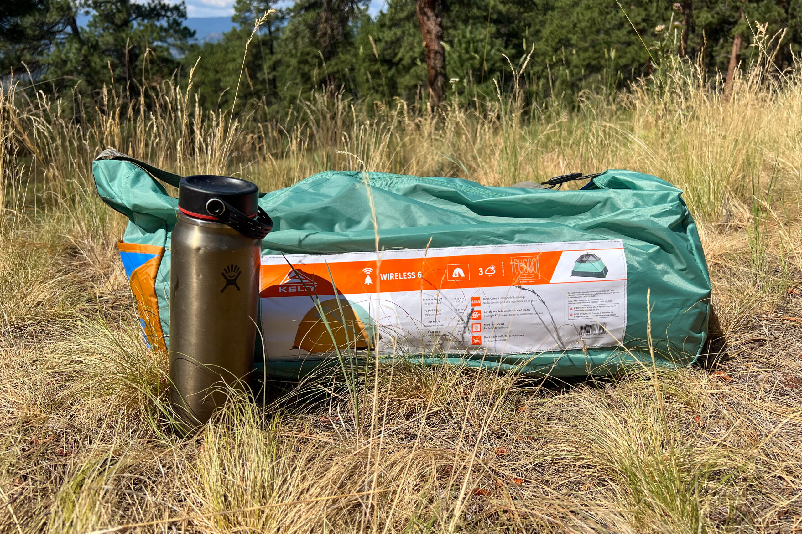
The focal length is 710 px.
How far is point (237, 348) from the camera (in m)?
0.72
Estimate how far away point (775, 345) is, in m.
0.91
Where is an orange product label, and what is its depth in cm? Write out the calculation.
Pixel: (446, 300)
Edges: (263, 307), (626, 291)
Apparent size = √((626 − 263)² + (307 − 291)²) = 363 px
True size ≈ 40.4 cm
Distance = focal length × true size / apparent size = 710 × 40.4 / 363 = 79.0 cm
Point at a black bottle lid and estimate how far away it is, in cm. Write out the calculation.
Pixel: (217, 191)
Edges: (178, 195), (258, 196)
Apparent size = √((258 − 178)² + (196 − 195)²) = 80 px
True size ≈ 7.5 cm
Distance = focal length × true size / apparent size = 710 × 7.5 / 80 = 66.6 cm
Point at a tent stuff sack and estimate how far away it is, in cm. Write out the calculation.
Pixel: (449, 271)
Edges: (122, 247), (709, 290)
Apparent size = √((709 − 122)² + (290 − 247)²) = 589 px
True size ≈ 66.1 cm
Distance = focal length × true size / apparent size = 710 × 66.1 / 589 = 79.7 cm
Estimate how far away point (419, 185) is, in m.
0.89
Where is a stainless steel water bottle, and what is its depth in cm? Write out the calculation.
Pixel: (212, 293)
Edges: (198, 425), (225, 177)
Apparent size = √((225 − 198)² + (425 − 177)²) = 249 px
True size ≈ 24.2 cm
Distance = focal length × true size / apparent size = 710 × 24.2 / 249 = 69.0 cm
